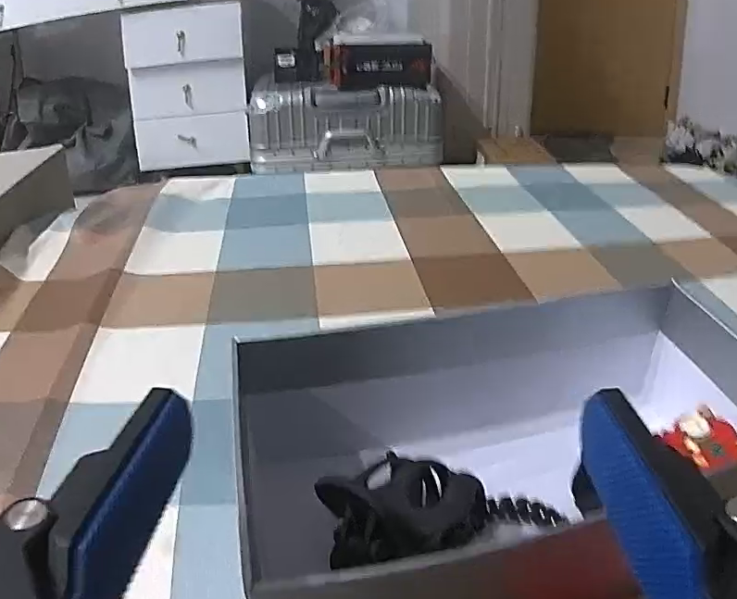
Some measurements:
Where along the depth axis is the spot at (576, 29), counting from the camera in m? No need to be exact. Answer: 1.9 meters
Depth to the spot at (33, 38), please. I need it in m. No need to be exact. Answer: 1.6 meters
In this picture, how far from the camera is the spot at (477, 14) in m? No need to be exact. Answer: 1.4 meters
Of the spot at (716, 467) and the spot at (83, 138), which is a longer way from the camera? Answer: the spot at (83, 138)
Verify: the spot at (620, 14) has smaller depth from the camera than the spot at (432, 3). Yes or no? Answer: no
